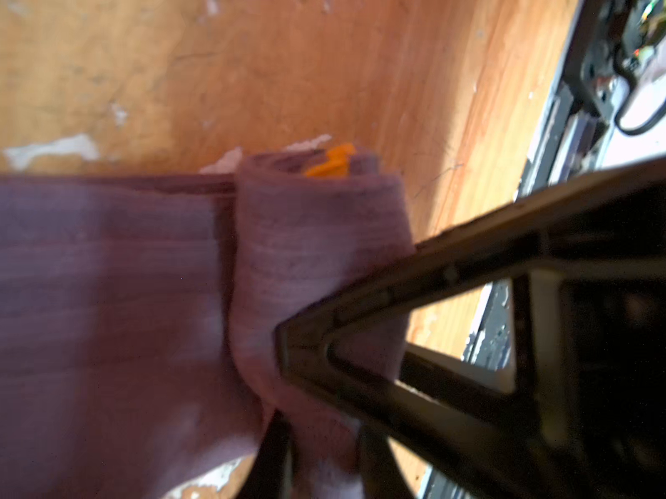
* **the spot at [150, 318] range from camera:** 7 cm
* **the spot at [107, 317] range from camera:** 6 cm
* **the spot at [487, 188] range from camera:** 16 cm
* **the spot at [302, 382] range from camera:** 7 cm
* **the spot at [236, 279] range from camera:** 8 cm
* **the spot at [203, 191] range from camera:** 7 cm
